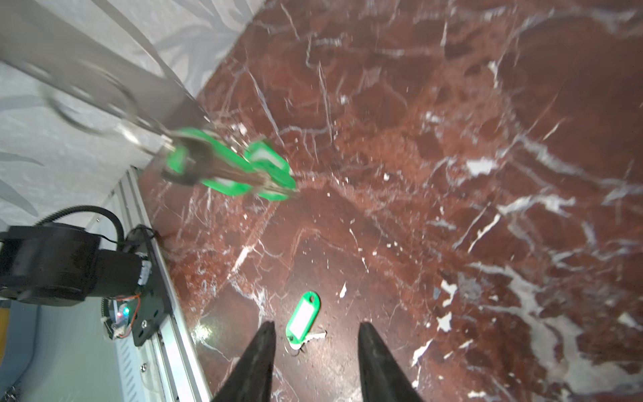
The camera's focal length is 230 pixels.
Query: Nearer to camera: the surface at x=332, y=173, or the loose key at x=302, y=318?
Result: Of the surface at x=332, y=173 and the loose key at x=302, y=318, the lower depth value goes to the loose key at x=302, y=318.
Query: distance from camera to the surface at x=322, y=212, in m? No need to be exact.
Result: Seen from the camera, the surface at x=322, y=212 lies at a depth of 0.25 m.
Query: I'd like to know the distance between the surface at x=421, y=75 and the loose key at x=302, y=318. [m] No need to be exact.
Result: The surface at x=421, y=75 and the loose key at x=302, y=318 are 0.27 m apart.
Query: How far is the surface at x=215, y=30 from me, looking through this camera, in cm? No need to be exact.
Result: From the viewpoint of this photo, the surface at x=215, y=30 is 54 cm away.
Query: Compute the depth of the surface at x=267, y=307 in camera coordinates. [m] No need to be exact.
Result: The surface at x=267, y=307 appears at a camera distance of 0.25 m.
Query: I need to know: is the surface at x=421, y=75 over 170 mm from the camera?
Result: Yes.
